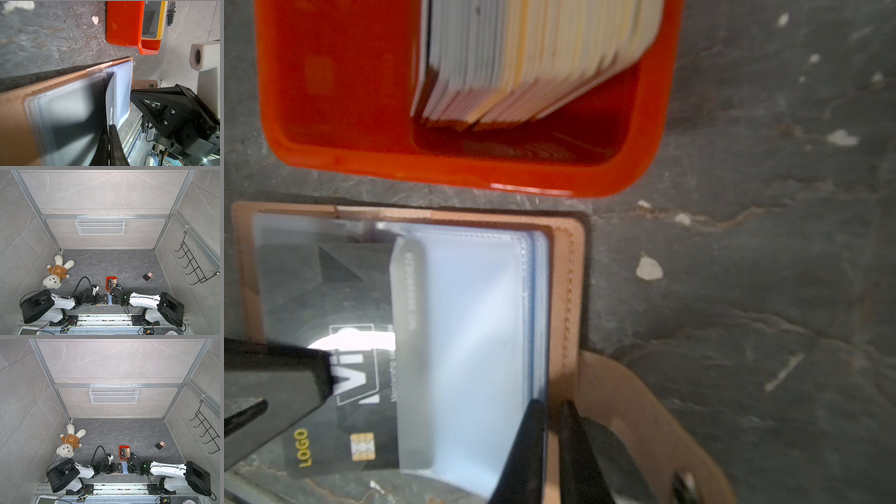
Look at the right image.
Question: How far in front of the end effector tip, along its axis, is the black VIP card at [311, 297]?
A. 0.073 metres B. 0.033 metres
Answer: B

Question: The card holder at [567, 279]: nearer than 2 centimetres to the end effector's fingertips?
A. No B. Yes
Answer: A

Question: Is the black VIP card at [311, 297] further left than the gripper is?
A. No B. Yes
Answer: B

